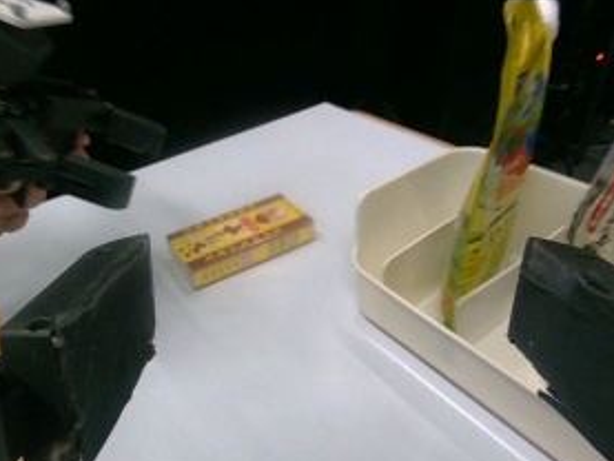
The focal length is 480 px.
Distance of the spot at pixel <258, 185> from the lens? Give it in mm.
535 mm
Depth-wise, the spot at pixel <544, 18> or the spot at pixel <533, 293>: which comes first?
the spot at pixel <533, 293>
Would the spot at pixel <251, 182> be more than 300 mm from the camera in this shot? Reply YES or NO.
YES
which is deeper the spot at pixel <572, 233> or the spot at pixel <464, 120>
the spot at pixel <464, 120>
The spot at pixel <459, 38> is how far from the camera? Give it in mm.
1535 mm
